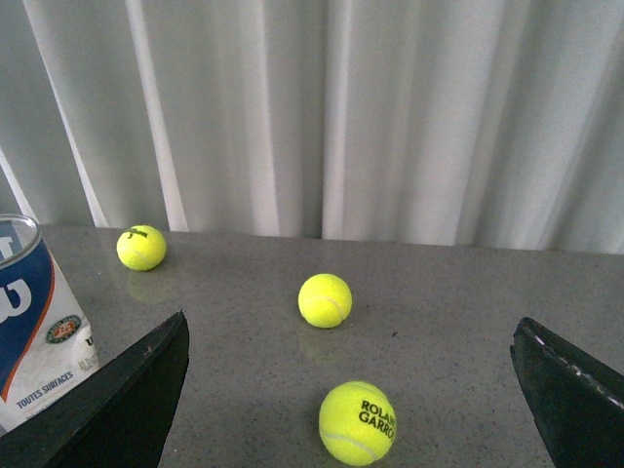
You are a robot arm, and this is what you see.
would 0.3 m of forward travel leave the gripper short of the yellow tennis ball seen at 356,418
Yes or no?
no
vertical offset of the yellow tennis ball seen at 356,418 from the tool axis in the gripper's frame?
It's 0.215 m down.
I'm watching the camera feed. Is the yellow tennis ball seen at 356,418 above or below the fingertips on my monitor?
The yellow tennis ball seen at 356,418 appears below the fingertips in the image.
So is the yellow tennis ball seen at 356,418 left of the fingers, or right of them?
Right, as far as I can tell.
